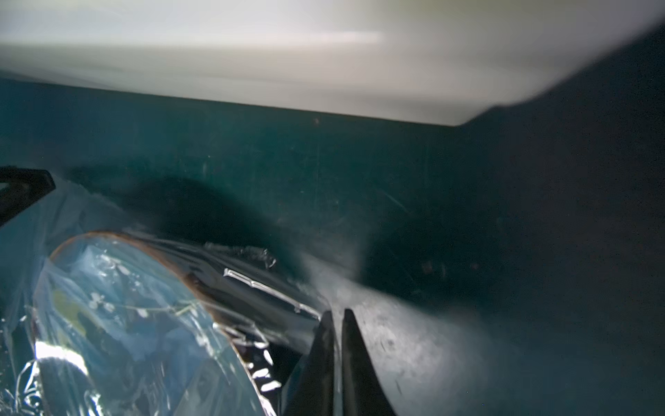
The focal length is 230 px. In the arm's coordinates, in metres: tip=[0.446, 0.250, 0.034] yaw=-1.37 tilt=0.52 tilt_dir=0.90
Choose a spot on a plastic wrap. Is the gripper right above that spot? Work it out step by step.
Plastic wrap: at (149, 345)
Spot straight below the gripper: (347, 308)
Error right in the image ≈ -0.091 m
Error up in the image ≈ -0.018 m
Image right, in the arm's axes = (cos(yaw), sin(yaw)) = (cos(-1.37), sin(-1.37)) = (0.199, -0.980)
Image up, in the arm's axes = (-sin(yaw), cos(yaw)) = (0.980, 0.199)
Move = error right × image right + error up × image up = -0.091 × (0.199, -0.980) + (-0.018) × (0.980, 0.199) = (-0.036, 0.086) m
Goal = tip + move = (0.446, 0.250) + (-0.036, 0.086) = (0.410, 0.336) m
Distance to move = √((-0.036)² + 0.086²) = 0.093 m
Lined up (within 0.02 m)? 0.093 ≥ 0.02, so no
